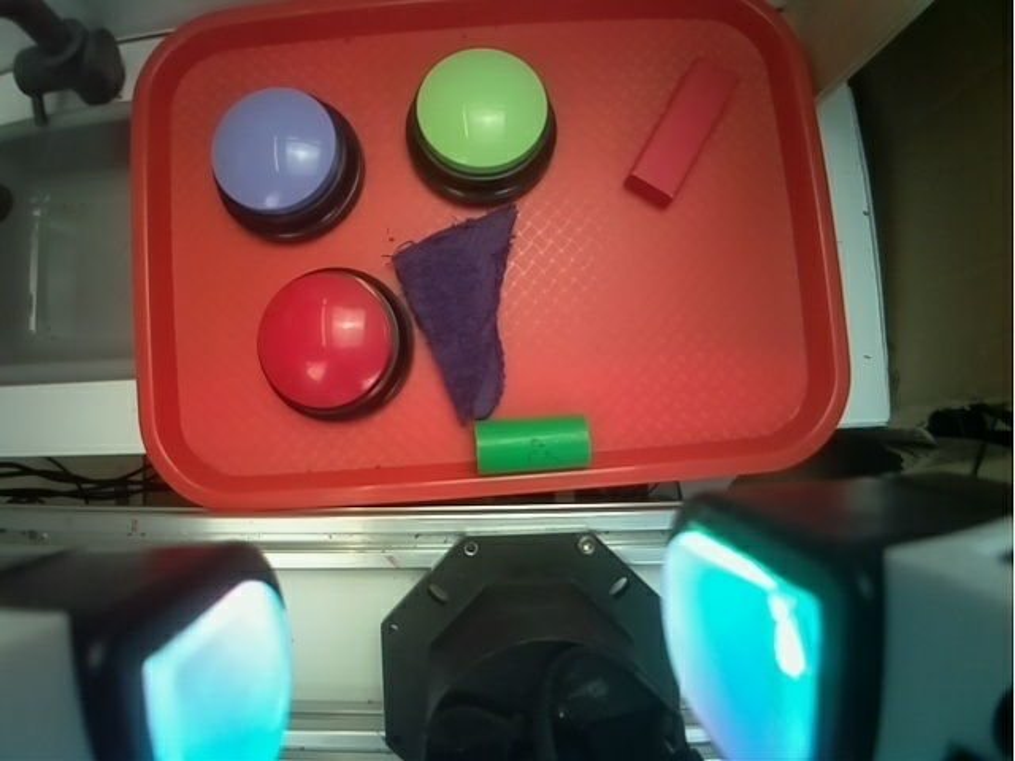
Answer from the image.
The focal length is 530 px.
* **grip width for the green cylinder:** 2.8 centimetres
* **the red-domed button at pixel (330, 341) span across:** 7.8 centimetres
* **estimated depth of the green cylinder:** 28.3 centimetres
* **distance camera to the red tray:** 30.6 centimetres
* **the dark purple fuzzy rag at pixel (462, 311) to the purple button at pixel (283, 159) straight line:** 12.5 centimetres
